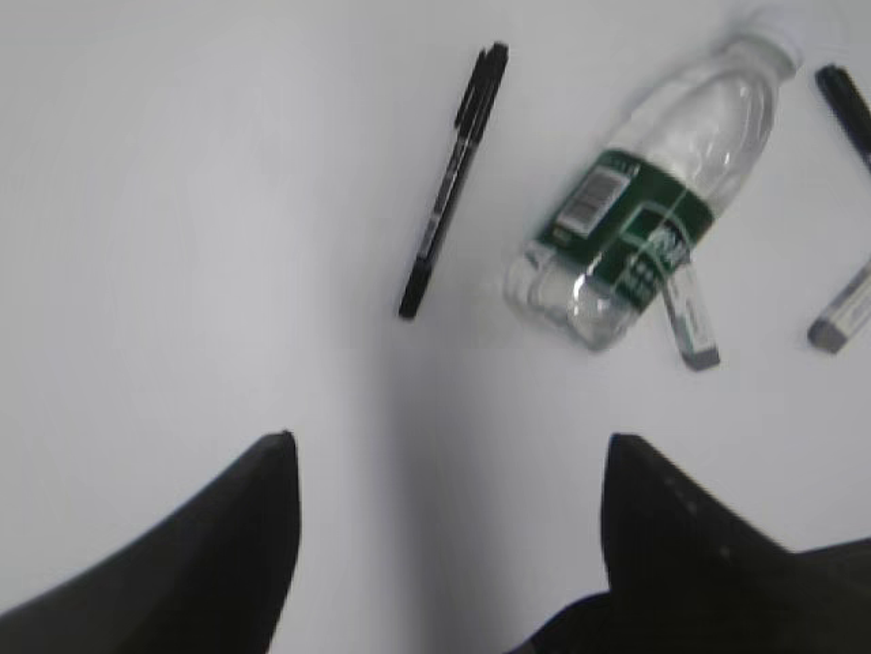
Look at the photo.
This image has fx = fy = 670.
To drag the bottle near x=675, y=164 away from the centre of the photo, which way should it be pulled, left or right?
right
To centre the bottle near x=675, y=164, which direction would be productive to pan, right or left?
right
